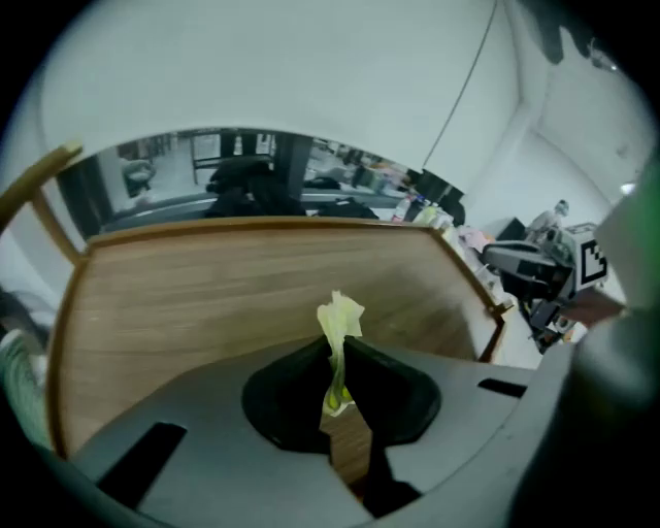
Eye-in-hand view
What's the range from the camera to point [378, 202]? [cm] Point [378, 202] sits about 109.7 cm away.
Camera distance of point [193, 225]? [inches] Estimated at 5.5 in.
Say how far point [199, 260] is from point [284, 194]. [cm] The distance is about 50.7 cm.
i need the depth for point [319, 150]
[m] Roughly 3.753 m.
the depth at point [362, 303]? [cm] Looks like 16.7 cm.
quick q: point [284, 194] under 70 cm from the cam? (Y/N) Y
